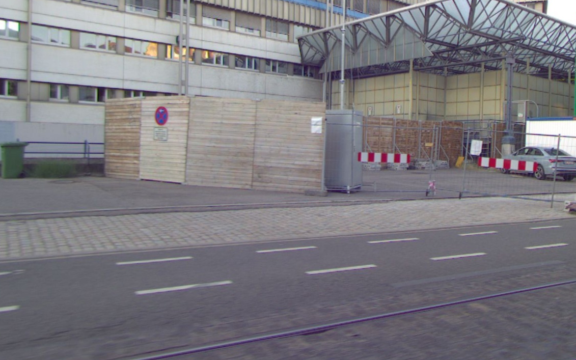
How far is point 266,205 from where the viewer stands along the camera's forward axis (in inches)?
467

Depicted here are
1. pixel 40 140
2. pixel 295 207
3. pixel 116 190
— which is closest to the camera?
pixel 295 207

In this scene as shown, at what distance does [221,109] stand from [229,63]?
70.5ft

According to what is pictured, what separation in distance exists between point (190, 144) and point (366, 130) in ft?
38.0

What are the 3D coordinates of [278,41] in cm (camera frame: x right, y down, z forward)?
(-66, -989, 3688)

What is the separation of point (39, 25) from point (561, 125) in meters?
28.5

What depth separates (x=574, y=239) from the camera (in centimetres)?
848

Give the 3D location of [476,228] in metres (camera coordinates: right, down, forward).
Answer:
(3.65, 0.91, 9.48)

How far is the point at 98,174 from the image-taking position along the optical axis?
55.8 ft

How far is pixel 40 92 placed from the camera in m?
28.7

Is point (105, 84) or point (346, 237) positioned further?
point (105, 84)

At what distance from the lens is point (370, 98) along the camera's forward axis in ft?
118

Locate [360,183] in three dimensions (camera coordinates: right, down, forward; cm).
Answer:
(241, 11, 1647)

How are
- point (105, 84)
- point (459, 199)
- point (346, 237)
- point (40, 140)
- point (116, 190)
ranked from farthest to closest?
point (105, 84), point (40, 140), point (459, 199), point (116, 190), point (346, 237)

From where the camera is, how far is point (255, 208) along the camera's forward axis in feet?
37.3

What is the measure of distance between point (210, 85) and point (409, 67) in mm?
13387

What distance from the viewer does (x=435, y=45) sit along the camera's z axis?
32.7 meters

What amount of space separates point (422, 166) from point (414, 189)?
35.9 feet

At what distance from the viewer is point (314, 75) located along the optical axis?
3958cm

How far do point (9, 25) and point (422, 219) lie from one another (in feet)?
85.1

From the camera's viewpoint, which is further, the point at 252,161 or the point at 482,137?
the point at 482,137

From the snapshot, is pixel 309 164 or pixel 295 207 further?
pixel 309 164

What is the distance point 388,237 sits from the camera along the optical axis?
27.8ft
